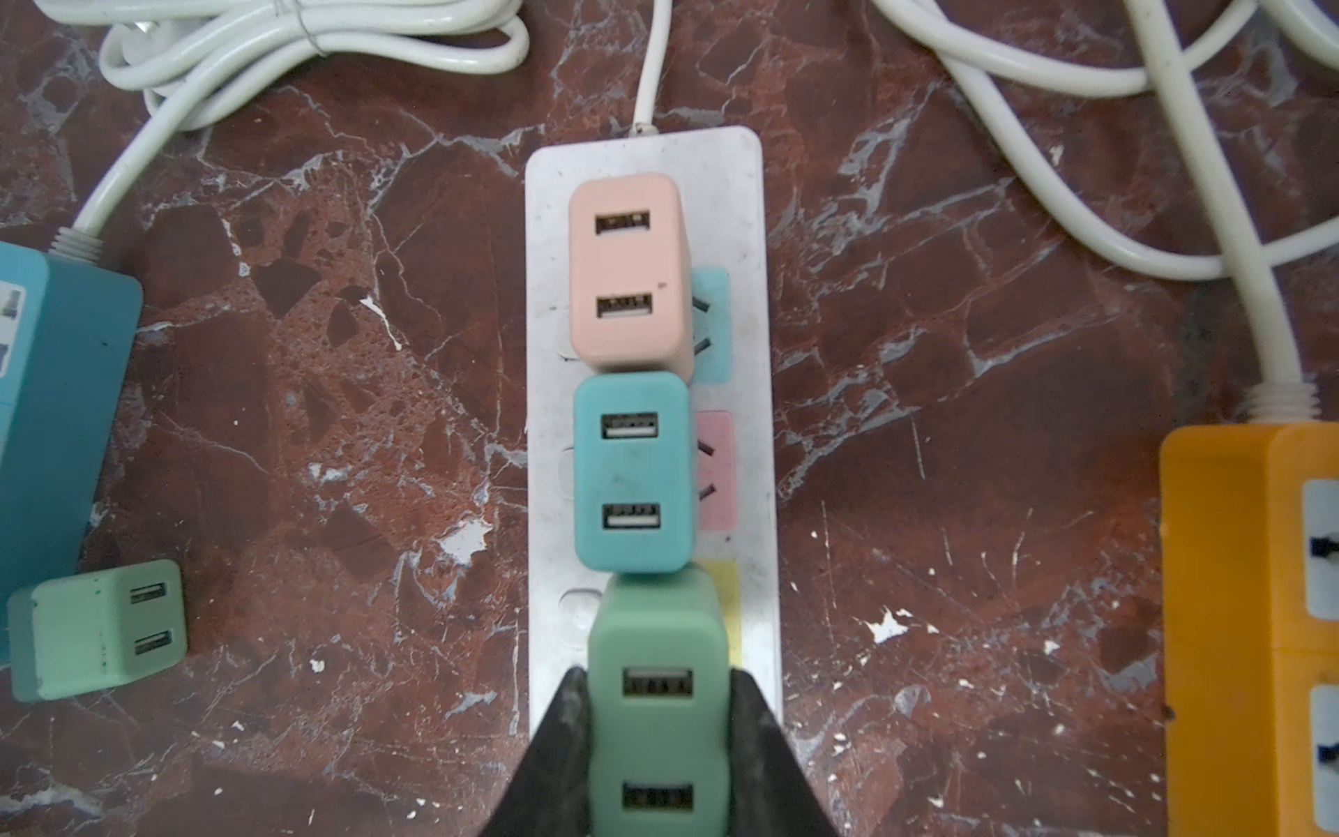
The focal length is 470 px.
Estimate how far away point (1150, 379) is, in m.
0.16
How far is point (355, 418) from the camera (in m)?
0.19
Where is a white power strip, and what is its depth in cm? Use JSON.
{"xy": [713, 161], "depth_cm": 14.9}
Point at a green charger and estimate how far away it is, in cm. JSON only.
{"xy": [657, 635], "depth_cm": 8.5}
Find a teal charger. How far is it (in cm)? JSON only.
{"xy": [634, 455], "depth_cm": 10.1}
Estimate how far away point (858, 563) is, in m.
0.17
